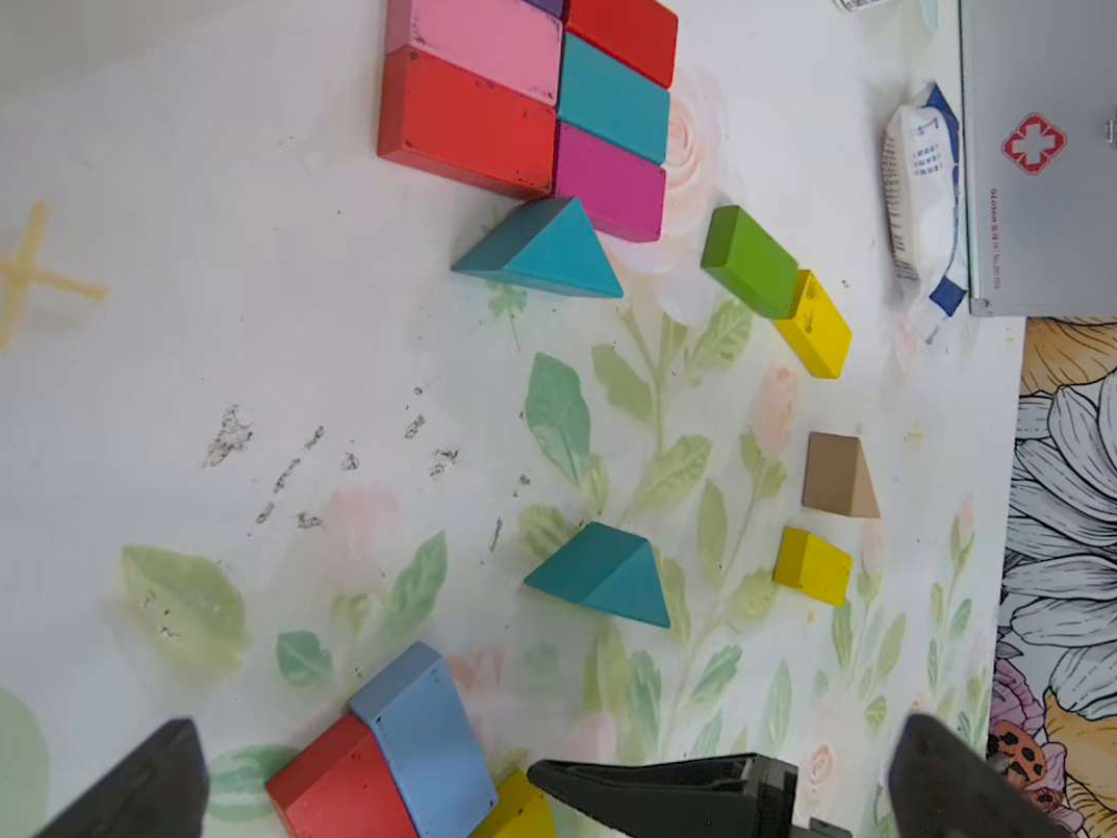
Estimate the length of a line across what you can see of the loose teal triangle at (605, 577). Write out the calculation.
True size ≈ 3.2 cm
Opposite edges: (595, 610), (621, 530)
Size in pixels = √((621 − 595)² + (610 − 530)²) = 84 px
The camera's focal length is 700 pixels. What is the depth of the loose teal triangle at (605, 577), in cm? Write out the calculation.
Depth = focal length × true size ÷ size in pixels = 700 × 3.2 ÷ 84 = 26.7 cm
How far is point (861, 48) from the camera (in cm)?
43.4
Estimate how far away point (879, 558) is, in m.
0.485
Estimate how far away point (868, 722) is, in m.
0.484
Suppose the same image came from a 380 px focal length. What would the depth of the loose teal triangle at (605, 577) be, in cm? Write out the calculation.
Depth = focal length × true size ÷ size in pixels = 380 × 3.2 ÷ 84 = 14.5 cm
